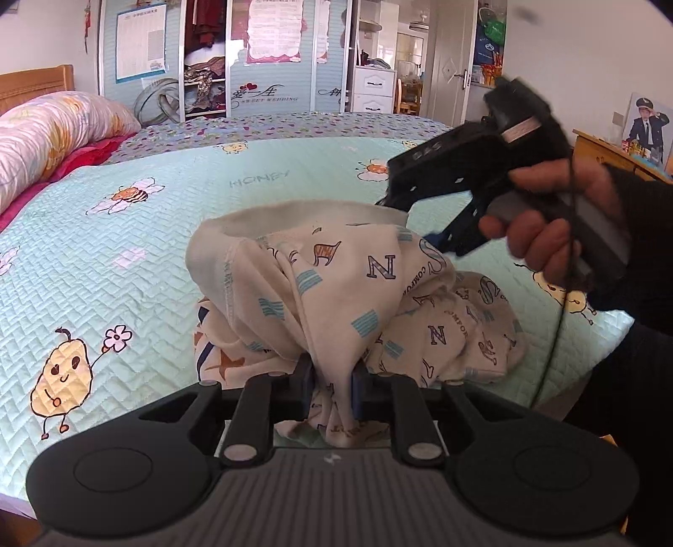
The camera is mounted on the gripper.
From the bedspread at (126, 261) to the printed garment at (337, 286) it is 35.3 centimetres.
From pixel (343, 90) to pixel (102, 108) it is 197.9 centimetres.
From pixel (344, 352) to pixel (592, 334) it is 34.7 centimetres.
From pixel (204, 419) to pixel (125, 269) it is 35.0 centimetres.
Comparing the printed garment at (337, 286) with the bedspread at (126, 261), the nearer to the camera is the printed garment.
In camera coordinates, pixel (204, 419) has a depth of 7.3 centimetres.
